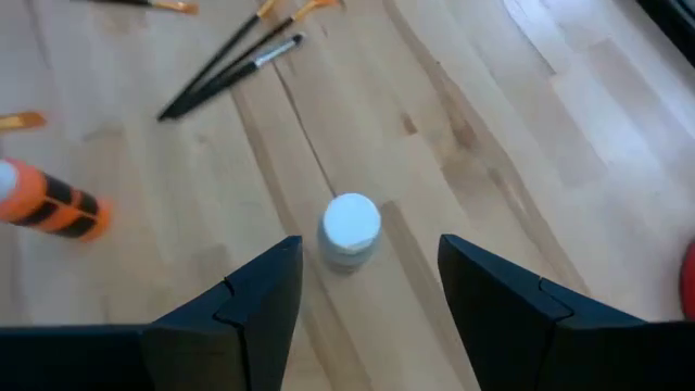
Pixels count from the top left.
In this image, is the white cap at (x=351, y=216) less than 9 centimetres from the tips of the fingers? Return a boolean. Answer: true
